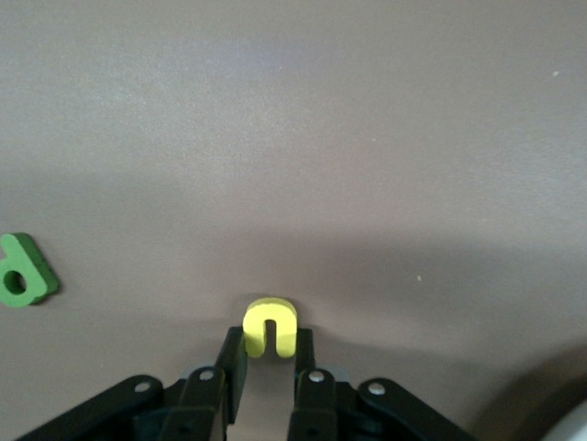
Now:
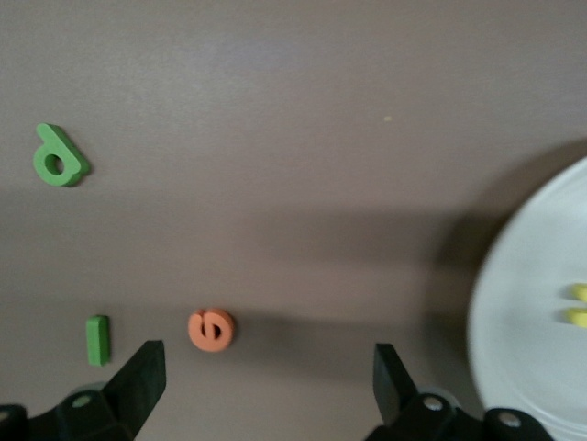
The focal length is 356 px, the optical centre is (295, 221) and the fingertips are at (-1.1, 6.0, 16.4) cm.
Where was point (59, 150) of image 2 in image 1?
[23, 266]
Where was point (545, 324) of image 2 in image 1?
out of view
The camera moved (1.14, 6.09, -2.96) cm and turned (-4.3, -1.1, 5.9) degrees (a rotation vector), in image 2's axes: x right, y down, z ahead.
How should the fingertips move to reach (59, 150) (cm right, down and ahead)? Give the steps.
Match in image 1: (23, 266)
Lens distortion: small
With the camera's turn undone = (23, 266) rotated by (4.3, 1.1, -5.9) degrees = (41, 265)
Parallax in y = 265 - 150 = 115 px
Pixels from centre = 265 - 221 = 44 px
Depth = (focal length · move down - pixels from centre · move ahead) / parallax = (356 · 6.09 - 44 · (-2.96)) / 115 = (2168.04 - (-130.24)) / 115 = 2298.28 / 115 = 20.0 cm
Right of the camera ≈ -13.5 cm
Down from the camera ≈ -4.1 cm
From the fingertips = (right, down, depth) - fingertips = (-13.5, -4.1, 20.0) - (-1.1, 6.0, 16.4) = (-12.4, -10.1, 3.6) cm
Between the fingers? no
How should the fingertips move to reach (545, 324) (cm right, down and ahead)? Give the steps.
Match in image 1: out of view, so can't triangulate
Depth ≈ 20.0 cm
Right of the camera ≈ 14.2 cm
Down from the camera ≈ 5.8 cm
From the fingertips = (right, down, depth) - fingertips = (14.2, 5.8, 20.0) - (-1.1, 6.0, 16.4) = (15.3, -0.2, 3.6) cm
Between the fingers? no
